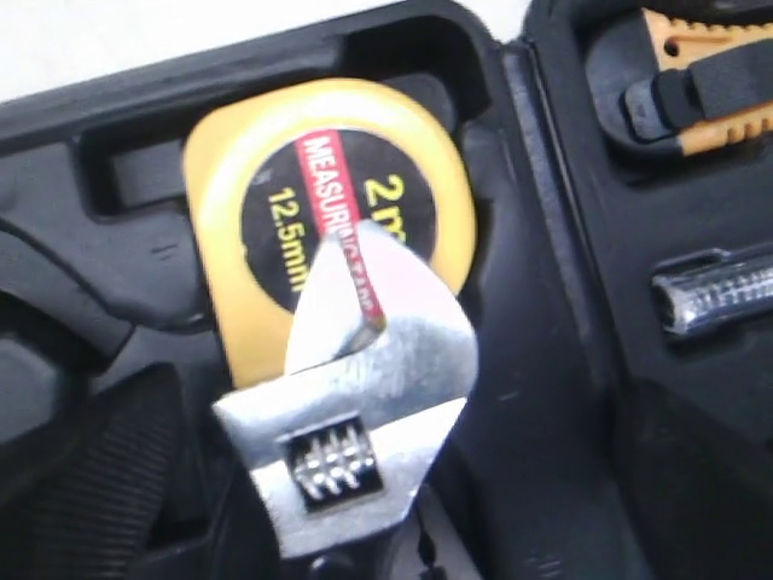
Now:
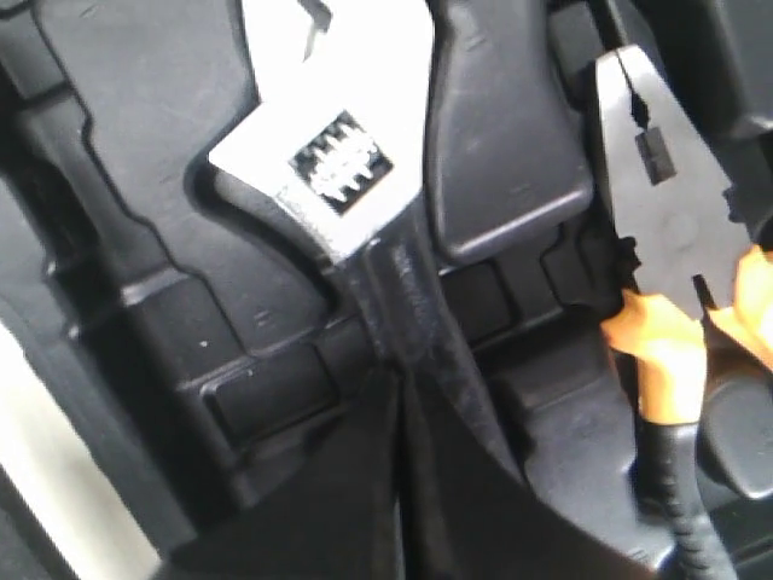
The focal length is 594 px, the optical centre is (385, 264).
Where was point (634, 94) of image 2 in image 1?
[424, 530]
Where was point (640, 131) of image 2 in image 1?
[426, 567]
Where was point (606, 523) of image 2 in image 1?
out of view
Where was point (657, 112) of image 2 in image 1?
[443, 552]
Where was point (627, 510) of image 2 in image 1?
out of view
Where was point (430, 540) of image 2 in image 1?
on the gripper
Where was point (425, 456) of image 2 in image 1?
on the gripper
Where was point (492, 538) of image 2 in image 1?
on the gripper
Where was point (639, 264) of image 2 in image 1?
out of view
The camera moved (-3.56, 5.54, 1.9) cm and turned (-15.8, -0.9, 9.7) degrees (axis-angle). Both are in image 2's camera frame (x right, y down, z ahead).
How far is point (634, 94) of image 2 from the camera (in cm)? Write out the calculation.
In image 1: (424, 530)
Lens distortion: small
With the camera's turn undone = (424, 530) rotated by (15.8, 0.9, -9.7) degrees = (458, 342)
Shift in y = 342 - 94 = 248 px
Pixels from centre = 342 - 264 = 78 px
Depth = (focal length * move down - pixels from centre * move ahead) / shift = (594 * 5.54 - 78 * 1.9) / 248 = (3290.76 - 148.2) / 248 = 3142.56 / 248 = 12.7 cm
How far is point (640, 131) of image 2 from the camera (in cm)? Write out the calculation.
In image 1: (426, 567)
Lens distortion: small
With the camera's turn undone = (426, 567) rotated by (15.8, 0.9, -9.7) degrees = (464, 372)
Shift in y = 372 - 131 = 241 px
Pixels from centre = 372 - 264 = 108 px
Depth = (focal length * move down - pixels from centre * move ahead) / shift = (594 * 5.54 - 108 * 1.9) / 241 = (3290.76 - 205.2) / 241 = 3085.56 / 241 = 12.8 cm
